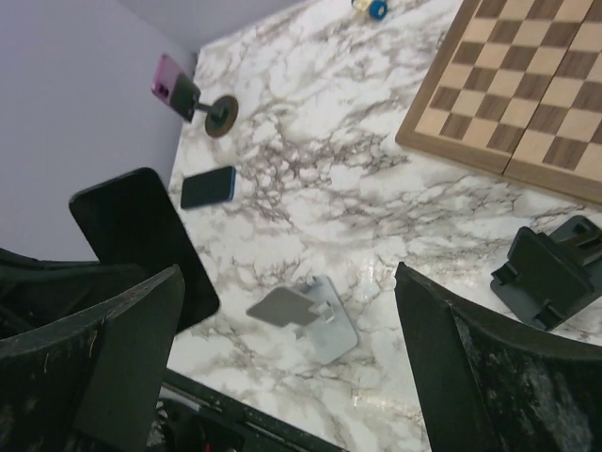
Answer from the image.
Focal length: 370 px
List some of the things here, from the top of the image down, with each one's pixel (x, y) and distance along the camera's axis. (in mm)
pink phone: [170, 84], 643 mm
wooden chessboard: [513, 89], 408 mm
black phone stand: [221, 116], 737 mm
black phone stand: [545, 280], 309 mm
white phone stand: [314, 306], 491 mm

